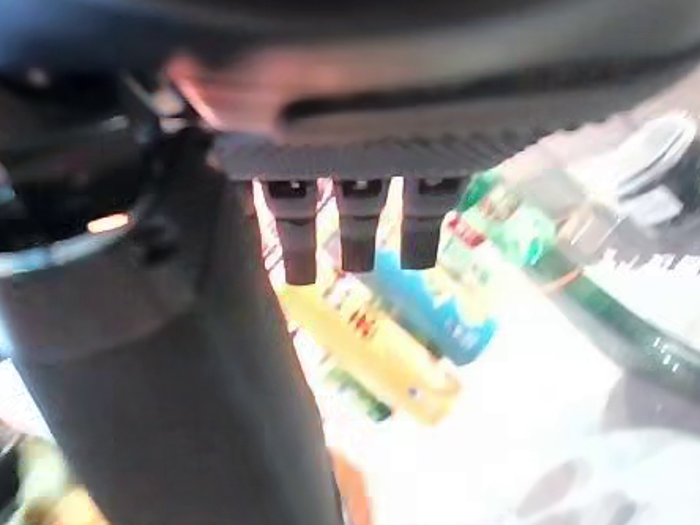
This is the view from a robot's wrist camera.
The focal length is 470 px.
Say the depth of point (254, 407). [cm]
7 centimeters

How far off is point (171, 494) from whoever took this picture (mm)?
71 millimeters

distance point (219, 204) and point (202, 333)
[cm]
2 centimeters

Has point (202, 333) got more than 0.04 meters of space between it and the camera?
yes

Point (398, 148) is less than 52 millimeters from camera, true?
no

